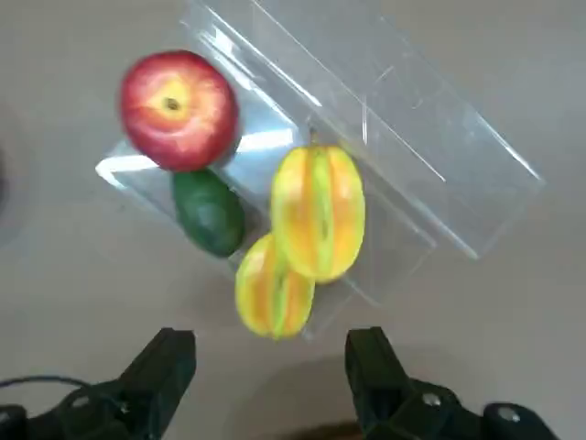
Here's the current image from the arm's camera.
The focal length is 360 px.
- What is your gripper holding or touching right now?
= My gripper is open and isn't holding or touching anything.
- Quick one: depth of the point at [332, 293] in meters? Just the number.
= 0.415
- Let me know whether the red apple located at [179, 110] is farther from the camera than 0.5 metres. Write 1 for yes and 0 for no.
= 0
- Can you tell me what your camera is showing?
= A red apple-like fruit, a dark green oval fruit and two yellow ribbed fruits resembling star fruit lie on and around clear plastic on a pale surface, with two black gripper fingers at the bottom.
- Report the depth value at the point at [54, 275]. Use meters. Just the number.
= 0.388
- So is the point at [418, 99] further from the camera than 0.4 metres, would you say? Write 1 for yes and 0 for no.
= 0
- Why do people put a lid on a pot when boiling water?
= A lid keeps heat and steam in, so the water boils faster.
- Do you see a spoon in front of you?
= No, there isn't one.
